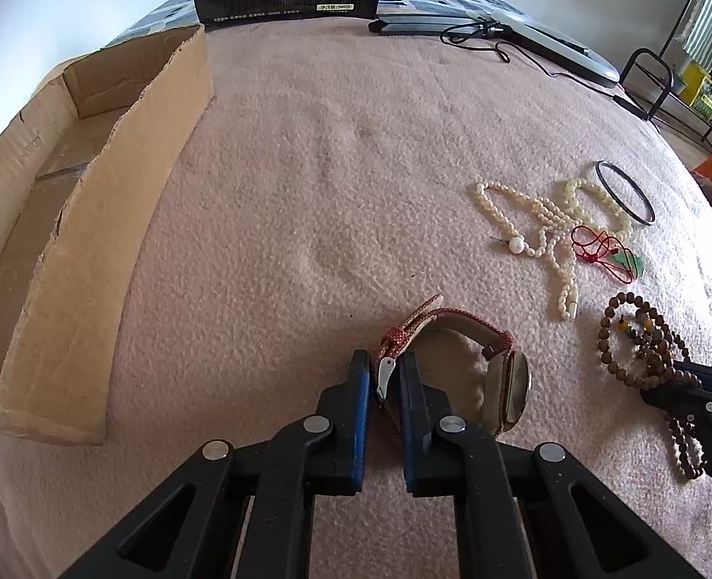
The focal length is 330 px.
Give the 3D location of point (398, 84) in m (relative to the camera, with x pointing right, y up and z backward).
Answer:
(0.032, 0.166, -0.225)

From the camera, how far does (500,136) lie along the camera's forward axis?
8.01 inches

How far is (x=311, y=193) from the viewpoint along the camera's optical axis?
0.536ft

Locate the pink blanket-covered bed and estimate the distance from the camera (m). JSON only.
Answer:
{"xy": [301, 182], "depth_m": 0.167}

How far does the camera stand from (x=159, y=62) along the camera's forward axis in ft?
0.565

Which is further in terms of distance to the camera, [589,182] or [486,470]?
[589,182]

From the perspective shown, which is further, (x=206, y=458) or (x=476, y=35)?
(x=476, y=35)

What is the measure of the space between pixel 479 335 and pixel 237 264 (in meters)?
0.110

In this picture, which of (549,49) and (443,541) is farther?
(549,49)

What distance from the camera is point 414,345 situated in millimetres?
129

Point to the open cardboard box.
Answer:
(90, 209)

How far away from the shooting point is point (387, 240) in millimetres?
153

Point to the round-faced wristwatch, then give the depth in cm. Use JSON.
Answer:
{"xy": [506, 389], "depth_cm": 10.7}

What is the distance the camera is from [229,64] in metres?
0.235

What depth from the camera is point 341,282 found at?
14.1 centimetres

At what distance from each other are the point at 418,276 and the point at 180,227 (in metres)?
0.123

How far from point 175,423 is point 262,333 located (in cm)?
5.4

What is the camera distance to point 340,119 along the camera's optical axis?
196 millimetres

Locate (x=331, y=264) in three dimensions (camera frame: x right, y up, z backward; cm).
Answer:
(-1.1, 1.1, -14.5)

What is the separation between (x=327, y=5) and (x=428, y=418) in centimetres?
43.9
